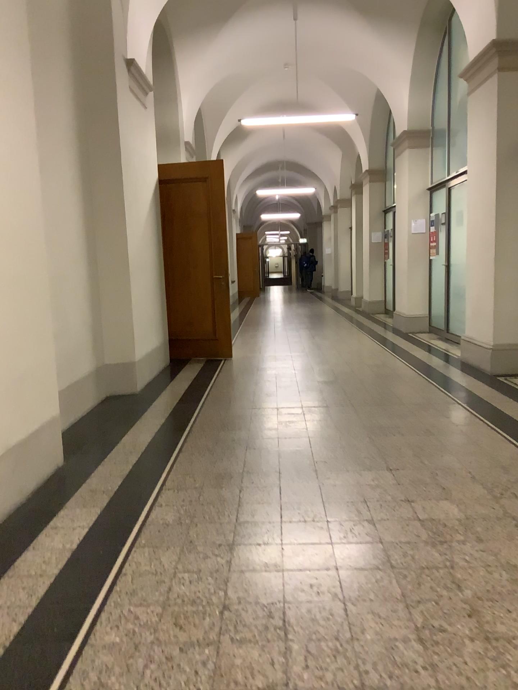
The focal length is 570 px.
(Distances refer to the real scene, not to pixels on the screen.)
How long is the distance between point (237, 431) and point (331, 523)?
1.46m

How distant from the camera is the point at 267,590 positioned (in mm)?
1980

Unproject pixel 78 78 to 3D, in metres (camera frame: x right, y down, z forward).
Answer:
(-1.49, -2.15, 4.75)

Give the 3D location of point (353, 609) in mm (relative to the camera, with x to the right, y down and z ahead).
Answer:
(309, 880, 1852)

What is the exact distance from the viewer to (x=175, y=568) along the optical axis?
7.02ft

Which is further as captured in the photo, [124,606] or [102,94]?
[102,94]

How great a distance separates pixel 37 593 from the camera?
2012mm

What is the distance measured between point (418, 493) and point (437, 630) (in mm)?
1053

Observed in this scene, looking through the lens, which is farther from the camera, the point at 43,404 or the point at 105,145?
the point at 105,145

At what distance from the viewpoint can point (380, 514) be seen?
8.30 ft

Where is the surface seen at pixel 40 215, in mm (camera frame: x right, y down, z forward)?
(-1199, -672, 3158)

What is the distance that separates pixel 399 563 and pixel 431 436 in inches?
63.7

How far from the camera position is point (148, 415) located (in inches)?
171

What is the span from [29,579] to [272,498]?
1123 mm

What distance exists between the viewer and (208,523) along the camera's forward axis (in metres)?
2.52

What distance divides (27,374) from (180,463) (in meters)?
0.98

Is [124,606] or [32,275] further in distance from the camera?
[32,275]

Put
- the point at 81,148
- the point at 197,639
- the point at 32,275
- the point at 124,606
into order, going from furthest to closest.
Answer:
the point at 81,148 → the point at 32,275 → the point at 124,606 → the point at 197,639

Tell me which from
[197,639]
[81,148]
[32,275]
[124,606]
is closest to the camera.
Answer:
[197,639]

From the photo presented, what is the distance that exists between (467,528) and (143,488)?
1.56 m

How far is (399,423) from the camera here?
393 cm

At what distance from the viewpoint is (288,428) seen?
3881mm

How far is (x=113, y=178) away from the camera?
4.98 m
